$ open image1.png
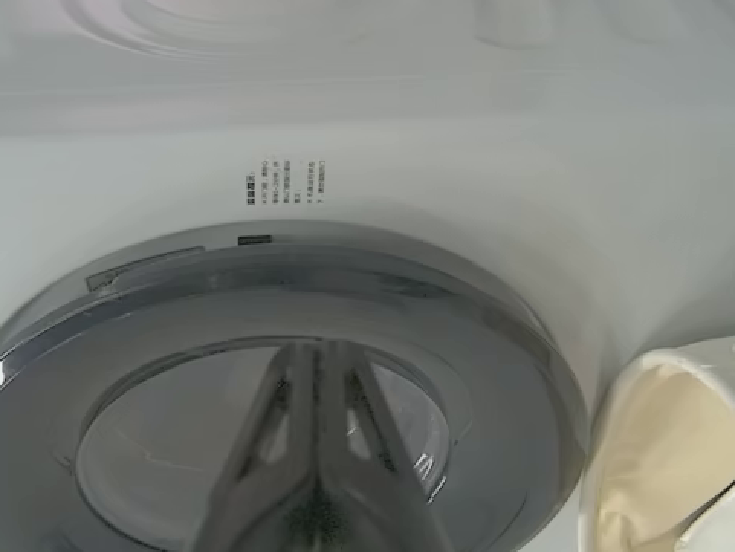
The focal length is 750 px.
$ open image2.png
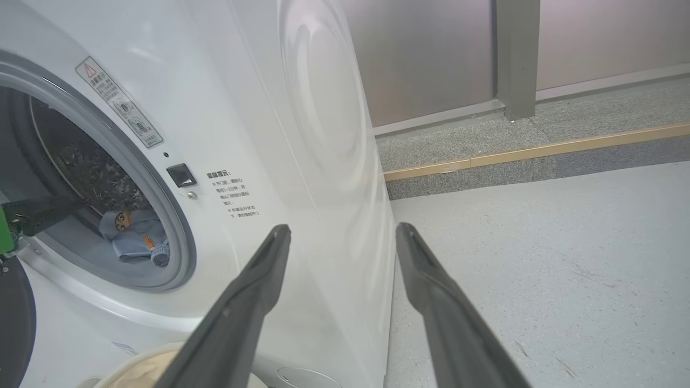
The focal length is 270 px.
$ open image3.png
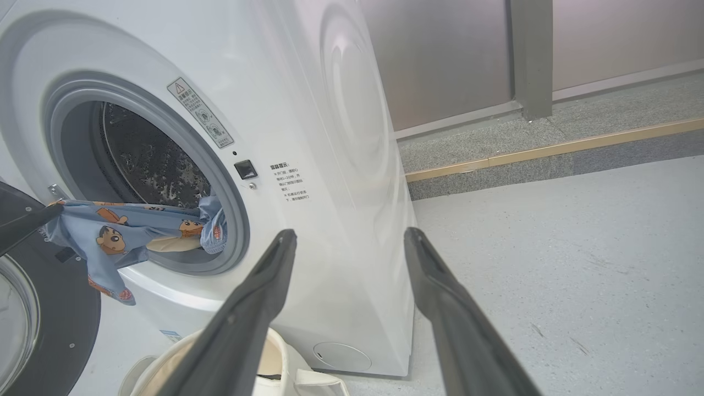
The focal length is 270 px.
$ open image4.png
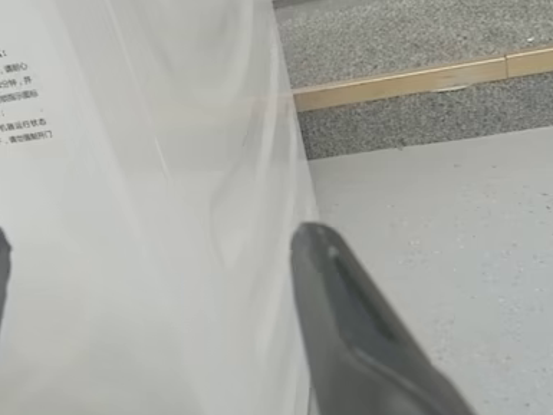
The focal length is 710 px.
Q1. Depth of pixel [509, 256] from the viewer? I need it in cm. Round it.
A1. 83

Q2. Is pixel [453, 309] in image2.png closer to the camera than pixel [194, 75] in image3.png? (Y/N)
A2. Y

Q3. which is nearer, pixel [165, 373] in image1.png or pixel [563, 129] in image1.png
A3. pixel [563, 129] in image1.png

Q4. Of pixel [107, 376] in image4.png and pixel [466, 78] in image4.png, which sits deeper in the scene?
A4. pixel [466, 78] in image4.png

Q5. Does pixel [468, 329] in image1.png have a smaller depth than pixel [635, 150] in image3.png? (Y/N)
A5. Y

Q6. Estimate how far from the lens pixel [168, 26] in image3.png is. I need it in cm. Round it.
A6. 24

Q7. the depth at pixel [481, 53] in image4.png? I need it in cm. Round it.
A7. 98

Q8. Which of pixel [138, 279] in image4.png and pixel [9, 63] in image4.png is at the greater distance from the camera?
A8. pixel [138, 279] in image4.png

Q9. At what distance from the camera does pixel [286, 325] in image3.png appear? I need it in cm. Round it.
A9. 47

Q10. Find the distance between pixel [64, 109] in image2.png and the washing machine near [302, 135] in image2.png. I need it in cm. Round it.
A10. 22

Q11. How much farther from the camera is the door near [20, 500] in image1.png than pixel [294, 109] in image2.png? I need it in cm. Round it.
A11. 30

